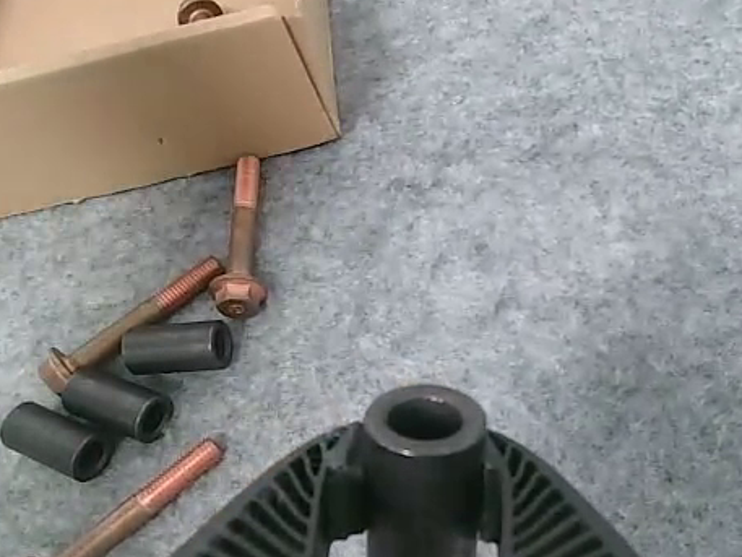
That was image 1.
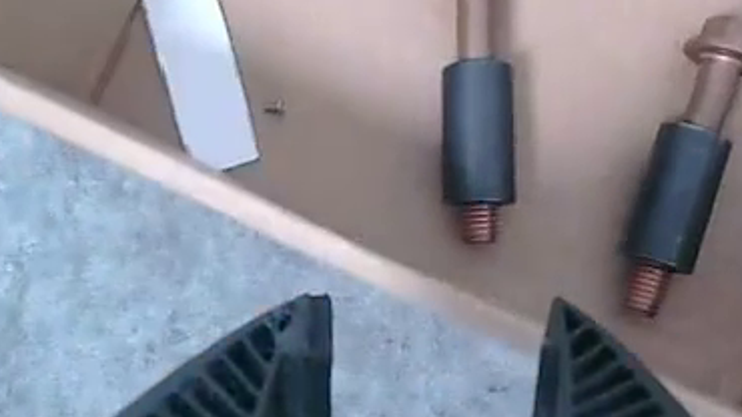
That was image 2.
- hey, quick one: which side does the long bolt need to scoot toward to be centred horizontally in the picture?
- left
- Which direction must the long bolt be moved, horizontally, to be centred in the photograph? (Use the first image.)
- right
